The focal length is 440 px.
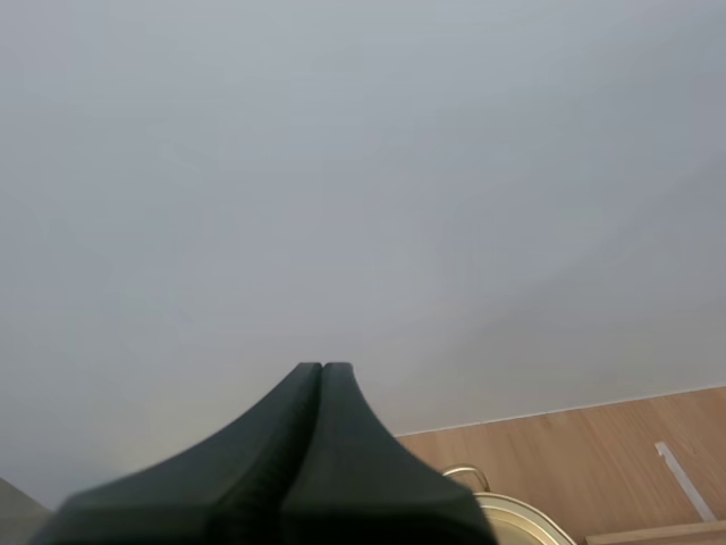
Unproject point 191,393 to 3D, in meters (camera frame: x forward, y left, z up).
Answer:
(0.474, 0.194, -0.132)

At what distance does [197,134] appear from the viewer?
0.30m

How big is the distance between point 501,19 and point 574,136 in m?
0.10

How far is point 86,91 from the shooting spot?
0.894ft

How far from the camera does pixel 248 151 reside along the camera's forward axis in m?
0.31

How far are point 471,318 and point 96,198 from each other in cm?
33.7

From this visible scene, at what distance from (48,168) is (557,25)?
35.3 centimetres

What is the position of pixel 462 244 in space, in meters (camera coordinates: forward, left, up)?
(0.379, -0.078, 0.023)

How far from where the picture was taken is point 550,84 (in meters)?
0.30

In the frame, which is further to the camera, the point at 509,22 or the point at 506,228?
the point at 506,228

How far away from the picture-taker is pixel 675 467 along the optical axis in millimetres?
474

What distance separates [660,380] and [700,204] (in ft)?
0.83

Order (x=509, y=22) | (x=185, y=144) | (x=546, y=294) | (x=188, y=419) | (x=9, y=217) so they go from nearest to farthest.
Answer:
(x=509, y=22)
(x=185, y=144)
(x=9, y=217)
(x=546, y=294)
(x=188, y=419)

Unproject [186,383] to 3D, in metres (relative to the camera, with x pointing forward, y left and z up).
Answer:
(0.462, 0.194, -0.118)

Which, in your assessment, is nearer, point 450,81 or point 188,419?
point 450,81

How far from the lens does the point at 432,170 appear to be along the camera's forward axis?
0.33 metres

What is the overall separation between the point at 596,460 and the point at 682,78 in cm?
39.8

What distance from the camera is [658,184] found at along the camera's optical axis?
0.36 metres

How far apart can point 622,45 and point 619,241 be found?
170mm

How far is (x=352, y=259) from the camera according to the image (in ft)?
1.24

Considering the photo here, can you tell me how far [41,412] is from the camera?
1.554 ft

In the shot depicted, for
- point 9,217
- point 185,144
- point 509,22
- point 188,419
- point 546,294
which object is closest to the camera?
point 509,22

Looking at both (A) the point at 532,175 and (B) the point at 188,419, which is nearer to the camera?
(A) the point at 532,175
